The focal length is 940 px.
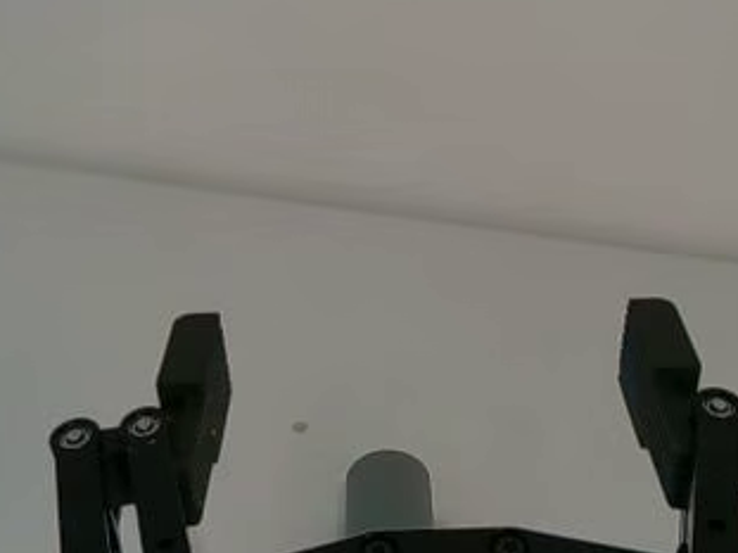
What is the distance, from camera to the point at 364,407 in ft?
1.18

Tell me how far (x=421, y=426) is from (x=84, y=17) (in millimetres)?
248

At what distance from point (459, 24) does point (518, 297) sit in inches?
4.80

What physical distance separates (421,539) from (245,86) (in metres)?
0.35

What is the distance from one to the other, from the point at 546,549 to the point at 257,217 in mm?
355

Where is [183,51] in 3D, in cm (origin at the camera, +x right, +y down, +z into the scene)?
(-8.7, -10.6, 43.3)

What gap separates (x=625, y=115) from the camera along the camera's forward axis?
40.0 cm

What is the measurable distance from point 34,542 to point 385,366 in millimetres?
143

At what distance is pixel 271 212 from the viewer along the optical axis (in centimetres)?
46.0

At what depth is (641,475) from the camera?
1.107ft

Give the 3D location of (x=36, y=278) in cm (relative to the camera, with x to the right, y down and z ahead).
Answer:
(-14.7, 0.1, 41.6)

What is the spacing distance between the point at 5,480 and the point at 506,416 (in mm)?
181

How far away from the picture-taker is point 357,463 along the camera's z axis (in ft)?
1.01

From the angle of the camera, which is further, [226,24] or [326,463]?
[226,24]

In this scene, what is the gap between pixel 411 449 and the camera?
0.34 m

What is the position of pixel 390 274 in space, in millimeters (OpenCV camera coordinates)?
(10, -1, 424)

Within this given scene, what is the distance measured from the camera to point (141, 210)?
18.11 inches

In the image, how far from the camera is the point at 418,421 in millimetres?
355

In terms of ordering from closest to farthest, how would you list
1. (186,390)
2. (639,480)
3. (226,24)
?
(186,390) < (639,480) < (226,24)

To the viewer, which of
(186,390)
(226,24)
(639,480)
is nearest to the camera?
(186,390)

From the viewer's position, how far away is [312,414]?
0.36 metres

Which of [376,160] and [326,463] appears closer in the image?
[326,463]

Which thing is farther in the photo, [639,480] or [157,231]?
[157,231]
